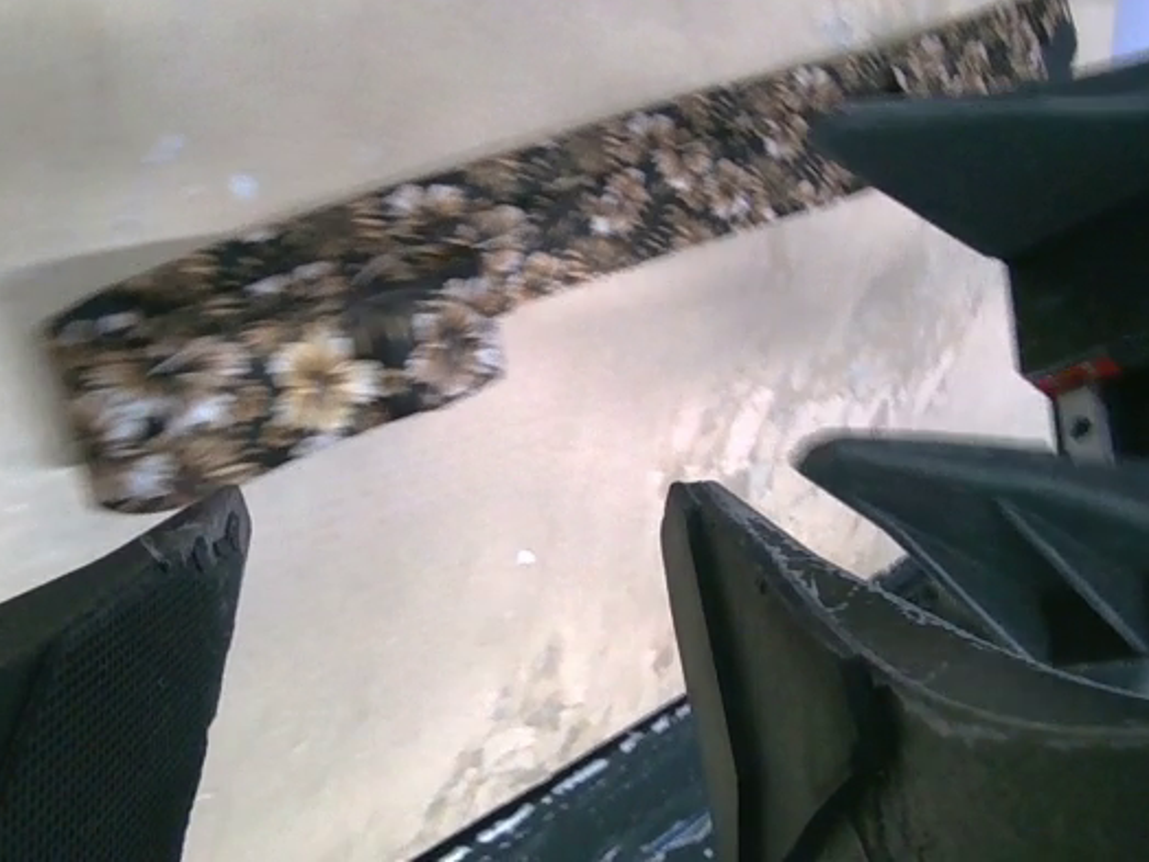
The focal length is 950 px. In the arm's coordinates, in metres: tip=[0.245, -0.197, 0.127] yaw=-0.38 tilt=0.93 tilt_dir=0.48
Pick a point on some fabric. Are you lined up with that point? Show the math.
Fabric: at (305, 334)
Where the gripper would land if lowered straight down: (242, 408)
Gap right in the image ≈ 0.016 m
Gap up in the image ≈ 0.015 m
Image right, in the arm's axes = (cos(yaw), sin(yaw)) = (cos(-0.38), sin(-0.38)) = (0.929, -0.371)
Image up, in the arm's axes = (-sin(yaw), cos(yaw)) = (0.371, 0.929)
Move = gap right · image right + gap up · image up = 0.016 · (0.929, -0.371) + 0.015 · (0.371, 0.929) = (0.020, 0.008) m
New position = tip + move = (0.245, -0.197) + (0.020, 0.008) = (0.265, -0.189) m
Length of the move = √(0.020² + 0.008²) = 0.022 m
Lined up (within 0.02 m)? 0.022 ≥ 0.02, so no
